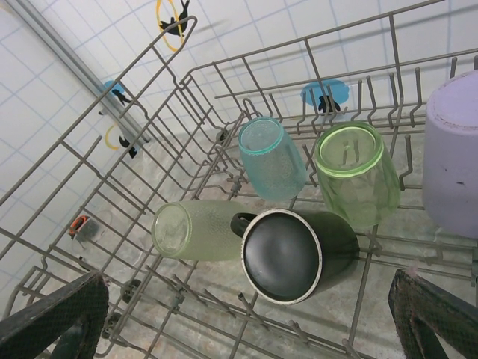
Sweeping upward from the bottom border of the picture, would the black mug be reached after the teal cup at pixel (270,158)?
No
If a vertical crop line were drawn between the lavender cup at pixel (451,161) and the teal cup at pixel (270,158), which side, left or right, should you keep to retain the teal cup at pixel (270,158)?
Left
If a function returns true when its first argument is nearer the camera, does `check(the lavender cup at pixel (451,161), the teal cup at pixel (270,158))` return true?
Yes
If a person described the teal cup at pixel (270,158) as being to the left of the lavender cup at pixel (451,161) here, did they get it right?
Yes
